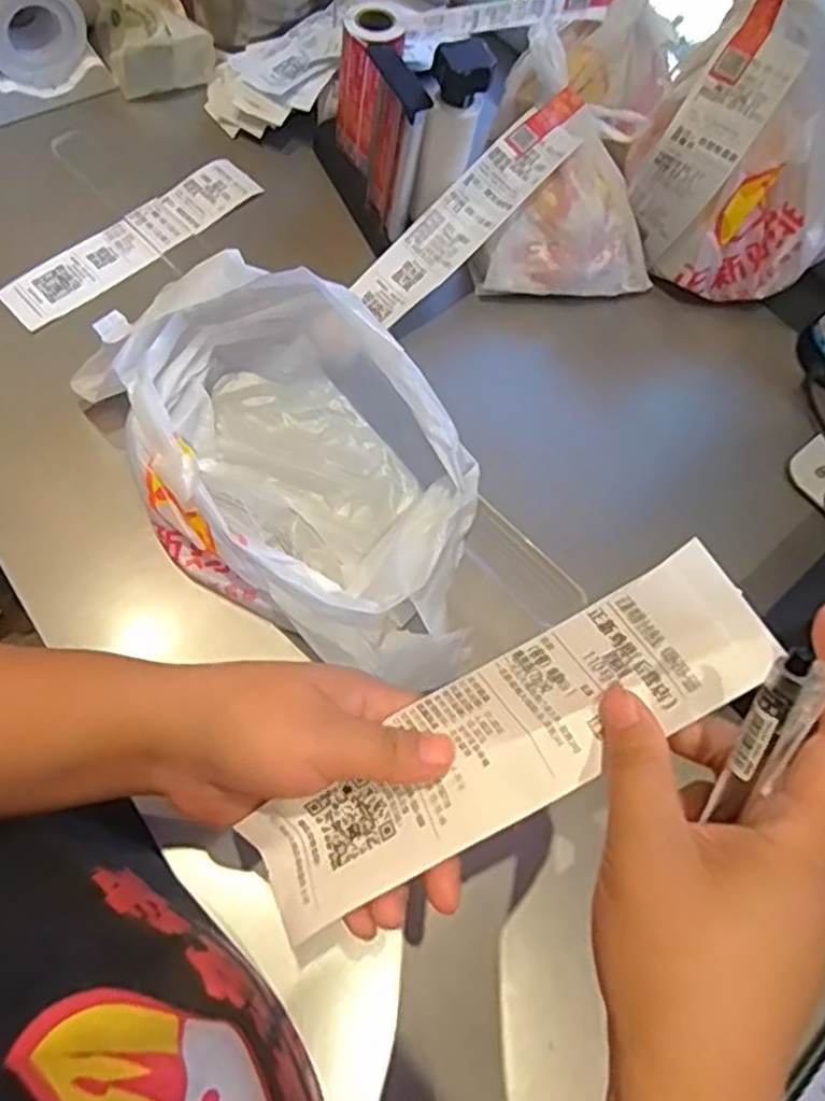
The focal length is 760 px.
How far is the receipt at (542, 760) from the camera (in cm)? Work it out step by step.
Edge pixels: (270, 882), (748, 603)
Actual span ≈ 20.0 cm
Apparent span = √((748 − 270)² + (882 − 603)²) = 553 px
Distance from the camera = focal length × actual span ÷ apparent span = 760 × 20.0 ÷ 553 = 27.5 cm
